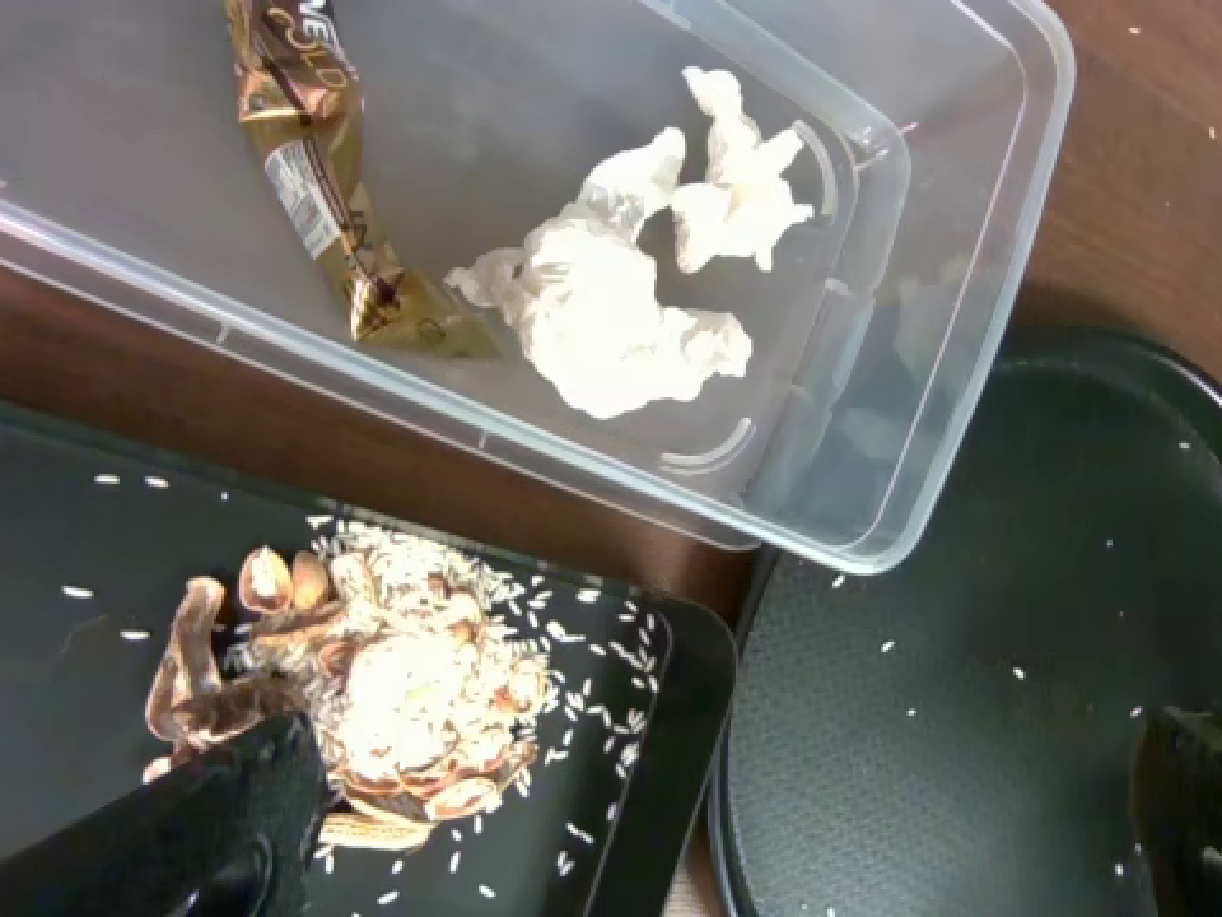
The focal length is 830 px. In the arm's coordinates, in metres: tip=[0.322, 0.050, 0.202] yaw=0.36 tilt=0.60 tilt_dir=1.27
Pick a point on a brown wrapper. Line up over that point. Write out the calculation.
Brown wrapper: at (299, 77)
Going straight down, the gripper lands at: (496, 555)
Gap right in the picture ~ -0.061 m
Gap up in the picture ~ 0.142 m
Picture right, in the arm's axes = (cos(yaw), sin(yaw)) = (cos(0.36), sin(0.36)) = (0.936, 0.352)
Picture up, in the arm's axes = (-sin(yaw), cos(yaw)) = (-0.352, 0.936)
Move = gap right * picture right + gap up * picture up = -0.061 * (0.936, 0.352) + 0.142 * (-0.352, 0.936) = (-0.107, 0.111) m
Goal = tip + move = (0.322, 0.050) + (-0.107, 0.111) = (0.215, 0.161) m
Distance to move = sqrt((-0.107)**2 + 0.111**2) = 0.154 m
Lined up before the move (within 0.02 m)? 0.154 >= 0.02, so no
